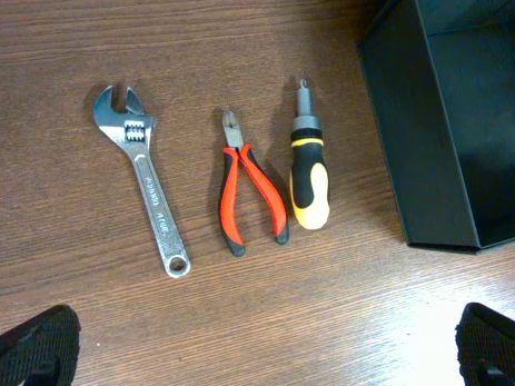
1. How should the jaws travel relative to themselves to get to the silver wrench, in inches?
The silver wrench is 4.3 inches to the left, 0.1 inches up and 7.4 inches forward.
2. How far away does the yellow-black screwdriver sit from the point where this was shot, in inches?
Approximately 10.5 inches.
3. Could you tell me how far to the left or right the yellow-black screwdriver is from the fingers, in inches?
From here, 1.0 inches to the right.
